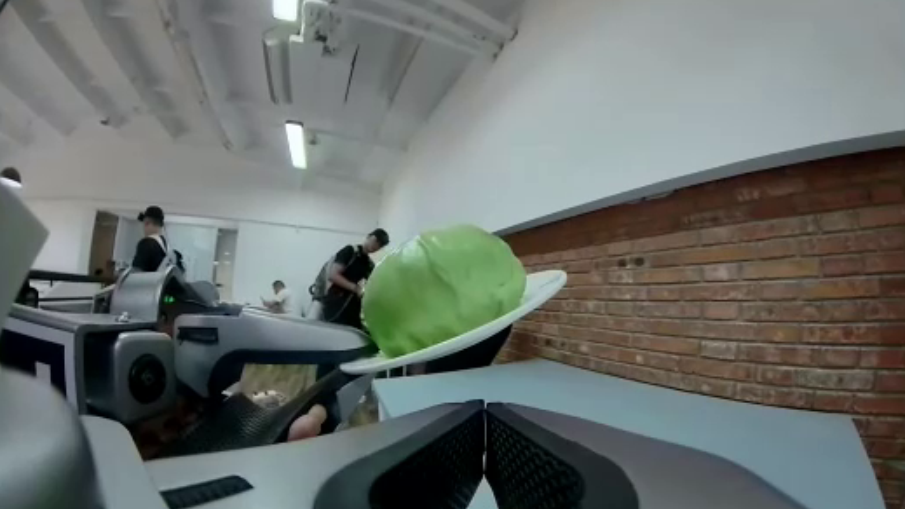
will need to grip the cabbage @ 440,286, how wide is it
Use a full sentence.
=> Edge to edge, the cabbage @ 440,286 spans 2.1 in.
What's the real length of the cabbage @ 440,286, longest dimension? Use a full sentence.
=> The longest side of the cabbage @ 440,286 is approximately 3.5 in.
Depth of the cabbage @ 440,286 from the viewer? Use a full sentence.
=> From the lens, the cabbage @ 440,286 is about 4.7 in away.
